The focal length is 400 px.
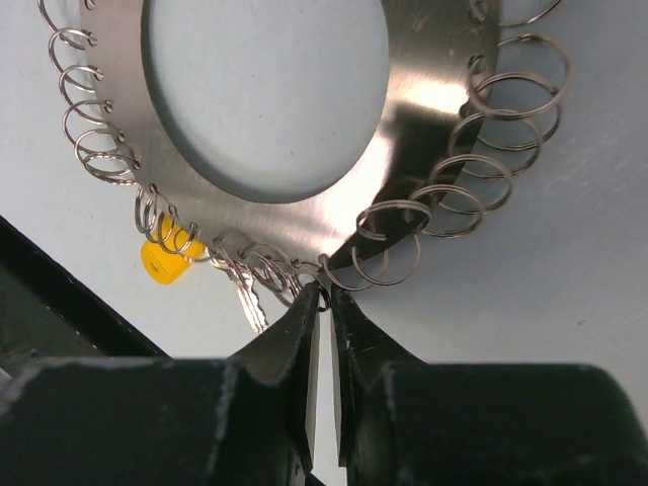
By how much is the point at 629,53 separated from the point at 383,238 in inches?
3.01

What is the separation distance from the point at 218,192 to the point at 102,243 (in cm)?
8.9

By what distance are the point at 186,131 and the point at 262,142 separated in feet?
0.107

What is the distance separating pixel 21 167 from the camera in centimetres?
19.6

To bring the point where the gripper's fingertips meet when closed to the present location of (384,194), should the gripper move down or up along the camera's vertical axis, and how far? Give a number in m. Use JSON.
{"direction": "up", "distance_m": 0.032}

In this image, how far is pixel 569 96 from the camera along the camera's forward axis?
9.8 cm

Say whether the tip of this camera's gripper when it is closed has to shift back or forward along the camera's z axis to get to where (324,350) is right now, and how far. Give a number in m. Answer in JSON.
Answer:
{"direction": "forward", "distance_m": 0.020}

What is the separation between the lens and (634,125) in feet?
0.312

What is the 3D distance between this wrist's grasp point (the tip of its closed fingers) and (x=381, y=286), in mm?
21

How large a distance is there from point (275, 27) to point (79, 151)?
112mm

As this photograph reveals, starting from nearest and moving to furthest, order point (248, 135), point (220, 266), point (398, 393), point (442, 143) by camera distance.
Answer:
point (398, 393), point (442, 143), point (248, 135), point (220, 266)

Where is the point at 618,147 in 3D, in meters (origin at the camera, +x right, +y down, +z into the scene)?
(0.073, -0.025, 0.098)

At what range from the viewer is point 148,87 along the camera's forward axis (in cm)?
14.2

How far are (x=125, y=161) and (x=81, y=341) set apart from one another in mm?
152

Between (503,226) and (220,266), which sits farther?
(220,266)

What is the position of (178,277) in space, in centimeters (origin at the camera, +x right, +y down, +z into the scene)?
(-7.1, 1.5, 18.7)

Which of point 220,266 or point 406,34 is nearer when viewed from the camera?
point 406,34

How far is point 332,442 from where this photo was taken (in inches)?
7.99

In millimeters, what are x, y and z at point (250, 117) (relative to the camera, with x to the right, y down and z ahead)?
(-27, -43, 134)

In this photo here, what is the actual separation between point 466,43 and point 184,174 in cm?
10.7

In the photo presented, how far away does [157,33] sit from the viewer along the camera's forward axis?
13.4 cm

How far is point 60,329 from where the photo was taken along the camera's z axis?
251 mm

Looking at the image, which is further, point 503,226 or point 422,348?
point 422,348

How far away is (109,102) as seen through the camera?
149mm

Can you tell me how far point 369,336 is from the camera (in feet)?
0.305

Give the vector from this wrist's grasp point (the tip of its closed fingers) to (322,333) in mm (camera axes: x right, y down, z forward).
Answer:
(-1, 20, 16)

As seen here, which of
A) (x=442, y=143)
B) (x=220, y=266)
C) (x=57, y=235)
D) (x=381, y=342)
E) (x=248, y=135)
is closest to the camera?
(x=381, y=342)
